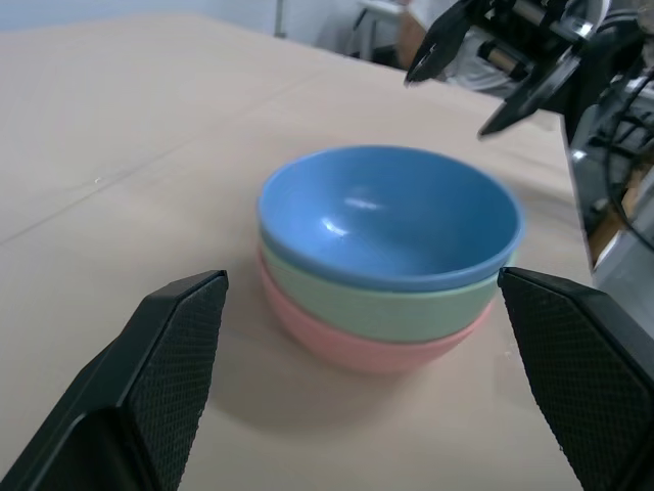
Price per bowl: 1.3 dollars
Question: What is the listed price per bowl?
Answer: The listed price is 1.3 dollars per bowl.

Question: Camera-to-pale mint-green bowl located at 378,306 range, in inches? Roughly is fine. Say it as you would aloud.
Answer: Seven inches

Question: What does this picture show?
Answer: A stack of blue, green and pink bowls sits on a pale tabletop between dark gripper fingers, with another robot gripper in the background.

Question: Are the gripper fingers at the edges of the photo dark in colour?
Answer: Yes, they are black.

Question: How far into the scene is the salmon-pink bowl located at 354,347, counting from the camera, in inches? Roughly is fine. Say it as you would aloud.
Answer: Seven inches

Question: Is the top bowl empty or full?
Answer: Empty.

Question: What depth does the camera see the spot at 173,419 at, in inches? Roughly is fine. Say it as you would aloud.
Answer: Three inches

